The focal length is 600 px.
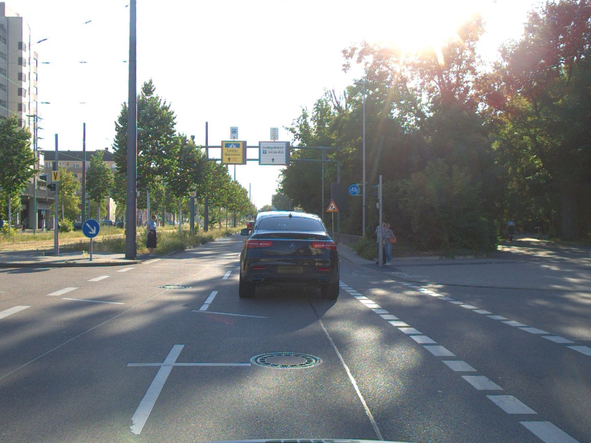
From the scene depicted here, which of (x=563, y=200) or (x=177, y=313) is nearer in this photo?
(x=177, y=313)

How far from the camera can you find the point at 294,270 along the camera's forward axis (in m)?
10.7

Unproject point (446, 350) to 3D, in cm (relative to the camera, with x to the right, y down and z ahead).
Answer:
(177, 145, 706)

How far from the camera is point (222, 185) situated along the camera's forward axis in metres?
59.2

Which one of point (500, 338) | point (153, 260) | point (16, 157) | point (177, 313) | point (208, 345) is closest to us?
point (208, 345)

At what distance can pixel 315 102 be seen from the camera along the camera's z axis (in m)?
69.2

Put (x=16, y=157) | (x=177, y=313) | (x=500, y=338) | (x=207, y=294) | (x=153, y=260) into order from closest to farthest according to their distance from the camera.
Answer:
(x=500, y=338) < (x=177, y=313) < (x=207, y=294) < (x=153, y=260) < (x=16, y=157)

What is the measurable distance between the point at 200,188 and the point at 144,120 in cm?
2050

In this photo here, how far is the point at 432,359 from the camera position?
6782 mm

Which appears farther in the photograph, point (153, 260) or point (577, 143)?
point (577, 143)

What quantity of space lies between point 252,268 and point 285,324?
208cm

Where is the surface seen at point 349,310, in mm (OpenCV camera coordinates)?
(956, 1488, 10538)

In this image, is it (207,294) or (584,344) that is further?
(207,294)

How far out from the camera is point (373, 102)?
135ft

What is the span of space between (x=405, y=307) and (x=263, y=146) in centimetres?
3434

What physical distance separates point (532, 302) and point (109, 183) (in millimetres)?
53197

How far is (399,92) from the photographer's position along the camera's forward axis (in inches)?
1745

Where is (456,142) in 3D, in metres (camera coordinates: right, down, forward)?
(8.14, -3.80, 30.30)

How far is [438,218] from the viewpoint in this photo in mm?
27597

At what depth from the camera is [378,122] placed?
131 ft

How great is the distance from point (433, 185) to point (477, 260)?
459cm

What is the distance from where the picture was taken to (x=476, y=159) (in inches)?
1273

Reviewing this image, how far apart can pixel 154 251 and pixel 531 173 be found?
135 ft
